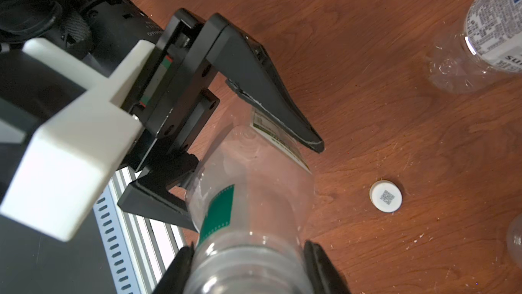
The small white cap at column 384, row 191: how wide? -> Somewhere near 0.030 m.
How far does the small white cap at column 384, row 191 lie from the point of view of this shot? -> That's 0.283 m.
